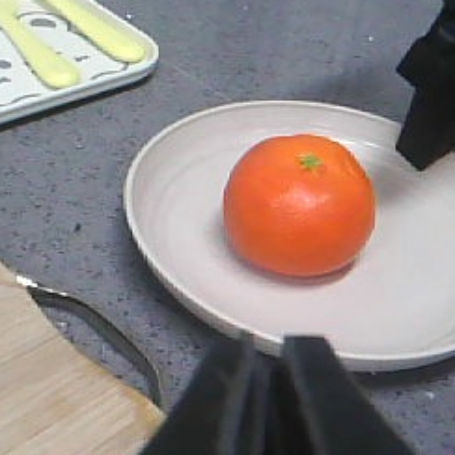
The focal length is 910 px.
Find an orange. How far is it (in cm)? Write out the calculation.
Pixel: (299, 202)
Edge pixels: (222, 205), (375, 205)
Apparent size = 375 - 222 = 153 px
Physical size: about 7.3 cm
Depth = focal length * physical size / apparent size = 910 * 7.3 / 153 = 43.4 cm
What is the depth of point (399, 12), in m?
0.725
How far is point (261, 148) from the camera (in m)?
0.438
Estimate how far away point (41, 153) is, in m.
0.492
